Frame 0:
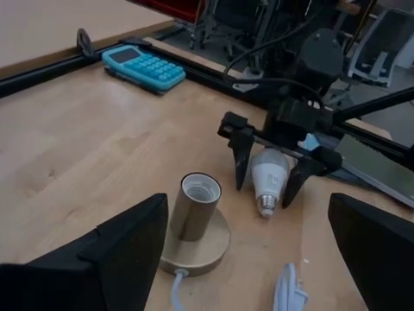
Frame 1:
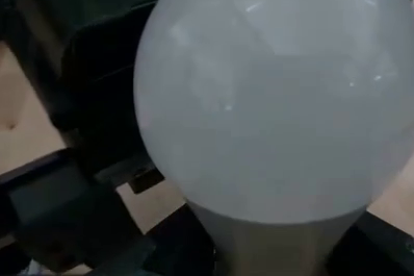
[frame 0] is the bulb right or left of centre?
right
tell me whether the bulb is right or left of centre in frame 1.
right
